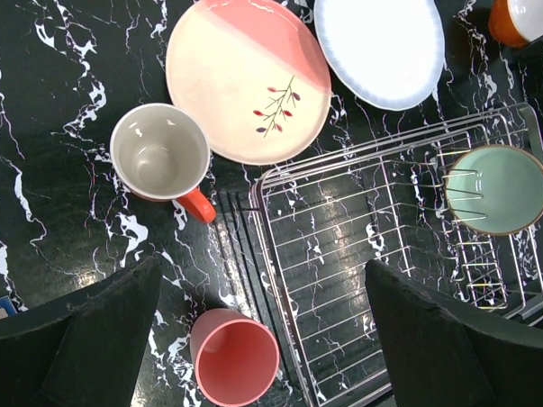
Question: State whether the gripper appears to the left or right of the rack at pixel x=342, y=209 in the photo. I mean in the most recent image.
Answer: Left

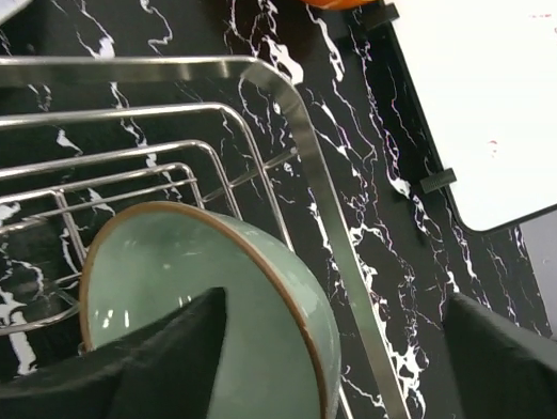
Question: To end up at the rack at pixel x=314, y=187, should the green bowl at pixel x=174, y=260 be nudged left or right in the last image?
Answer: Right

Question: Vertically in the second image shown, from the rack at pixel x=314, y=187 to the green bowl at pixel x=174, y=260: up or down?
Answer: Down

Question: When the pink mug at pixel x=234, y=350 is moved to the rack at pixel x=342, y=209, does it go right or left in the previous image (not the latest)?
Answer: Right

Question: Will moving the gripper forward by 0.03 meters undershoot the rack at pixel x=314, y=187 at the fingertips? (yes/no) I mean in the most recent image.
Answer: Yes

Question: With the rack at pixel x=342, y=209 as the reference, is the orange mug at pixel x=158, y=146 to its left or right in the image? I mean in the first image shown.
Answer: Left

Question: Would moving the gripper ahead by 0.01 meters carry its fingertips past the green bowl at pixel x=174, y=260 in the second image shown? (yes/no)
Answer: No

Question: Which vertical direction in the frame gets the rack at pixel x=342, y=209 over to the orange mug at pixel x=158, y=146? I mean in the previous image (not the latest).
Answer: Up

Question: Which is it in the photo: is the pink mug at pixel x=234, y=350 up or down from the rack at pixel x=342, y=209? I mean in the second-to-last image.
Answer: Down

